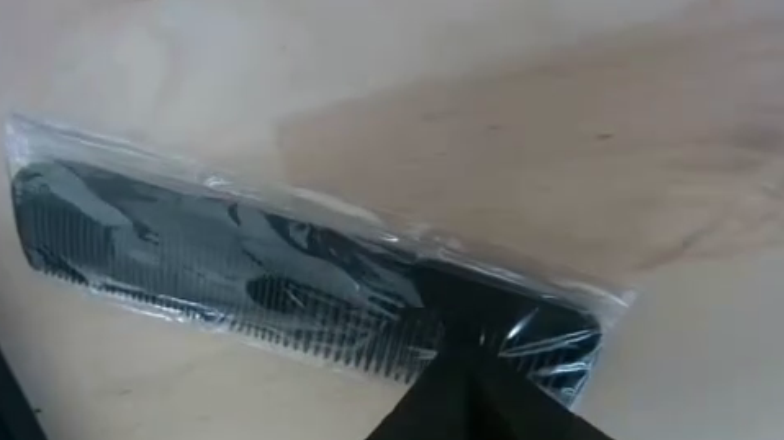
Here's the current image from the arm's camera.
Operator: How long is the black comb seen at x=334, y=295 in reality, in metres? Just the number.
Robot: 0.115
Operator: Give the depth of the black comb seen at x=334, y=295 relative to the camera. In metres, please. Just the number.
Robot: 0.098
